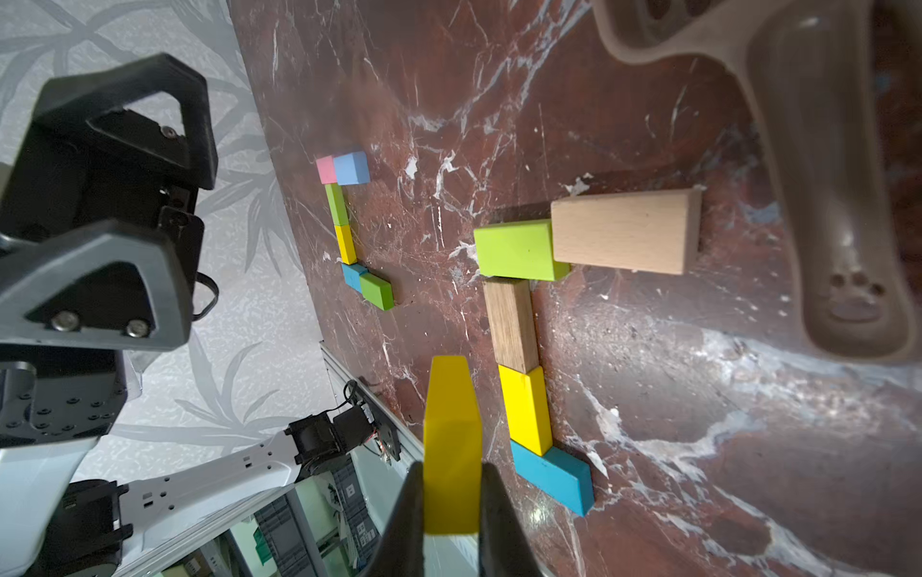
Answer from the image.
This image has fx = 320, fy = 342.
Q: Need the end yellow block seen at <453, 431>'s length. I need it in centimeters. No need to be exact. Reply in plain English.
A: Along its longest axis, the end yellow block seen at <453, 431> measures 6 cm.
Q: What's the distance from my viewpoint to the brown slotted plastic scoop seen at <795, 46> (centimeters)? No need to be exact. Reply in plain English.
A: The z-distance from the camera to the brown slotted plastic scoop seen at <795, 46> is 9 cm.
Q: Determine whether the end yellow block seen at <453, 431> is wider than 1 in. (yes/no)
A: no
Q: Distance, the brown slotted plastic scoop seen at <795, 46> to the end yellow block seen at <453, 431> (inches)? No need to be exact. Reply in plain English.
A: The Euclidean distance from the brown slotted plastic scoop seen at <795, 46> to the end yellow block seen at <453, 431> measures 5 in.
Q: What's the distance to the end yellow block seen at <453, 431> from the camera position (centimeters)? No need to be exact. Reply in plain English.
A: The z-distance from the camera to the end yellow block seen at <453, 431> is 8 cm.
